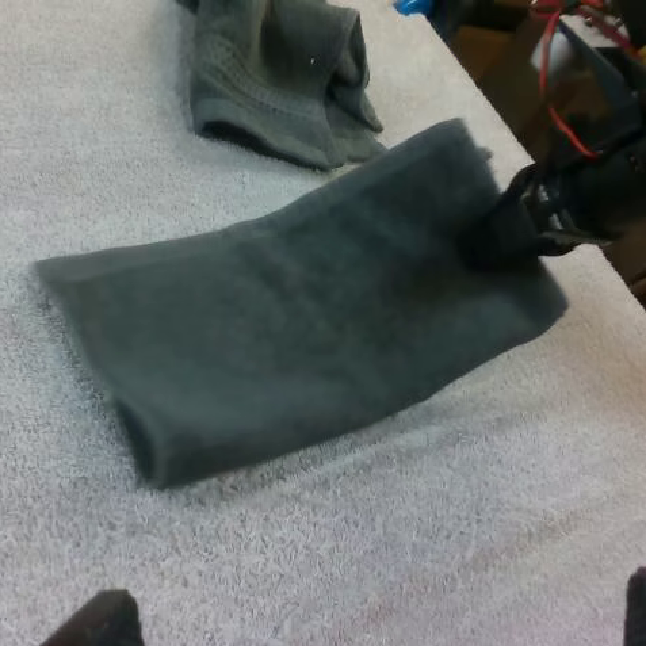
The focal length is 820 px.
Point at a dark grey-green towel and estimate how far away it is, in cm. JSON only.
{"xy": [249, 341], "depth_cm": 47.1}
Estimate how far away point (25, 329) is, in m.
0.422
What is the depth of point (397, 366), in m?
0.509
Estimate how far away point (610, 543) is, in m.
0.530
